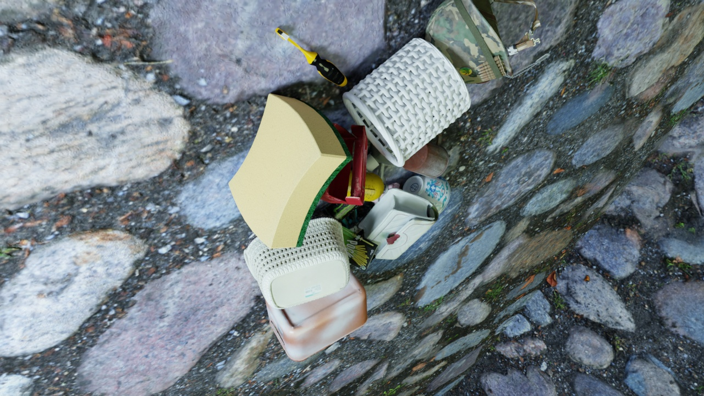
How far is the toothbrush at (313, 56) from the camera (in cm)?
93.1
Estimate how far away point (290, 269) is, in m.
1.137
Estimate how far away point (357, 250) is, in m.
1.308
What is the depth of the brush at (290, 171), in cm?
96.2
